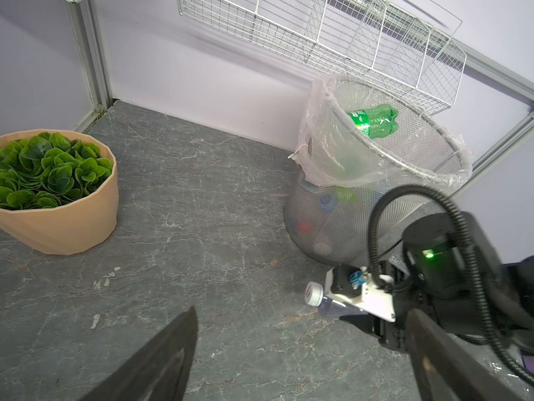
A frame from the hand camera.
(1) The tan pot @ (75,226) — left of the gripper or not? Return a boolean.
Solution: True
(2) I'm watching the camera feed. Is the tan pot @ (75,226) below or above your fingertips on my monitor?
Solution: Above.
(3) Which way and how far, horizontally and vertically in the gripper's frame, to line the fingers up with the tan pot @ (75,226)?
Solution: Left: 0.281 m and down: 0.073 m.
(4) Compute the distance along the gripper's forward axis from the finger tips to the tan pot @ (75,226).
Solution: 0.185 m.
